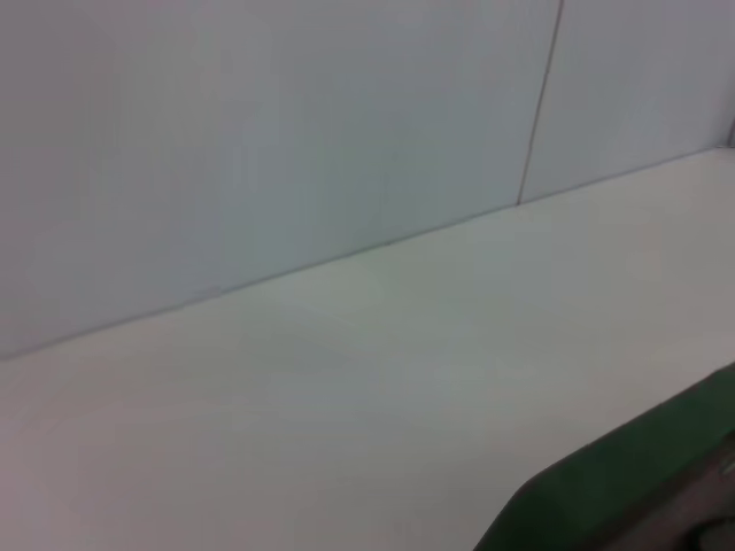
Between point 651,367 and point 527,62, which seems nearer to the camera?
point 651,367

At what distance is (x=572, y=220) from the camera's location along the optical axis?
0.532m

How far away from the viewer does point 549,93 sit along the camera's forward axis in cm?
51.1

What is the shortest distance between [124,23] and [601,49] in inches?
14.95

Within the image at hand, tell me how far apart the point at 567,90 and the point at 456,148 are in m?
0.123

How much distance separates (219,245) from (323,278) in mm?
71

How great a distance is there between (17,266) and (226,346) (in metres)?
0.098

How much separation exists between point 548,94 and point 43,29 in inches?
14.03

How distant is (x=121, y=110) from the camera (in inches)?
11.80

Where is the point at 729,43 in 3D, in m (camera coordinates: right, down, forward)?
(0.363, -0.232, 0.692)

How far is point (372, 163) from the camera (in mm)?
416

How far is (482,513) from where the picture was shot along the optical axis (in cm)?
26.1

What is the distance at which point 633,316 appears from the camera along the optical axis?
0.408 metres

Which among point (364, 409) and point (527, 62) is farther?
point (527, 62)

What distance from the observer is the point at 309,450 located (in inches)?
11.06

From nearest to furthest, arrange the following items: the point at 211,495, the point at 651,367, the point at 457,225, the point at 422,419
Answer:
the point at 211,495 → the point at 422,419 → the point at 651,367 → the point at 457,225

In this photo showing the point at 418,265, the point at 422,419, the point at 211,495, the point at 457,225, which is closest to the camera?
the point at 211,495

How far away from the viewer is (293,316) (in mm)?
370

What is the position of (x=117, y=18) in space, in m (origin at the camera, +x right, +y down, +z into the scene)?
(-0.097, -0.104, 0.283)

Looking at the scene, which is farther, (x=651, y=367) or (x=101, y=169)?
(x=651, y=367)

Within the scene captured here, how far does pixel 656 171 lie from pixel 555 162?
0.564ft

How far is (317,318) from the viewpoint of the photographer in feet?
1.214

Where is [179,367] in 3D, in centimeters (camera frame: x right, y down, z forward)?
(-8.3, 4.1, 32.1)
